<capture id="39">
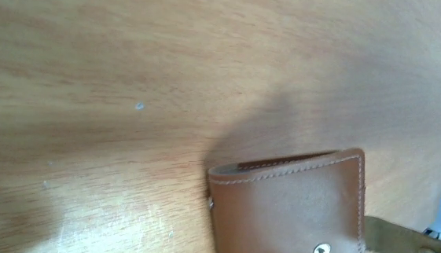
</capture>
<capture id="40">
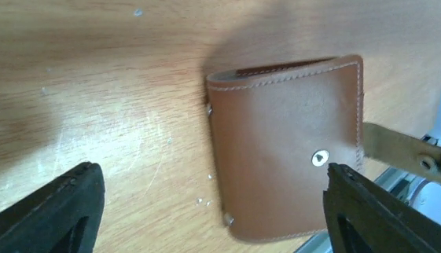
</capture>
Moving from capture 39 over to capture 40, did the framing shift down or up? down
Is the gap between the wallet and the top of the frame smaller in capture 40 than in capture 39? yes
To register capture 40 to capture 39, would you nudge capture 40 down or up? down
